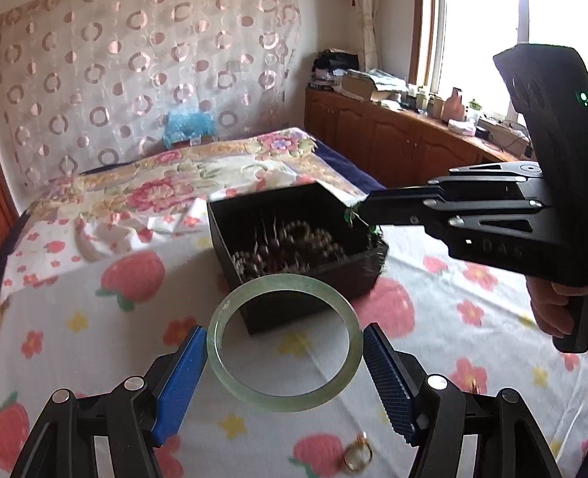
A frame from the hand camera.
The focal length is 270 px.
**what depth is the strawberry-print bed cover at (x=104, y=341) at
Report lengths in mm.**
It's roughly 186 millimetres from the lens.

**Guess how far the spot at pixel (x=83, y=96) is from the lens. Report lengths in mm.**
The camera is 1234 millimetres from the spot at pixel (x=83, y=96).

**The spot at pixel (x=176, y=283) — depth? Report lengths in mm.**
Close to 249 millimetres.

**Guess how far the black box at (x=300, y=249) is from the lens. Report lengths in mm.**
Somewhere near 262 millimetres.

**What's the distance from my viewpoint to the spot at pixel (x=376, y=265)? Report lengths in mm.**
Somewhere near 228 millimetres.

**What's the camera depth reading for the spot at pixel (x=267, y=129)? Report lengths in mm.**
It's about 2085 millimetres away.

